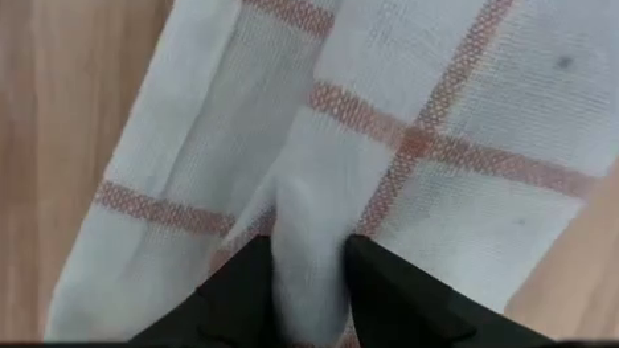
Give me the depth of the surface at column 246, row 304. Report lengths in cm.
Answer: I'd estimate 6.8 cm.
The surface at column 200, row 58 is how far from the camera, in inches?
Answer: The depth is 4.1 in.
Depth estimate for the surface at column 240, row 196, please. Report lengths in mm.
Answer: The surface at column 240, row 196 sits about 111 mm away.
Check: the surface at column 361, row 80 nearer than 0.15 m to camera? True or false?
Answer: True
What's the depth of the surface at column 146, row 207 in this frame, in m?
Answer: About 0.107 m from the camera.
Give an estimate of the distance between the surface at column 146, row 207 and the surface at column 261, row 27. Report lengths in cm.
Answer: Roughly 5.3 cm.
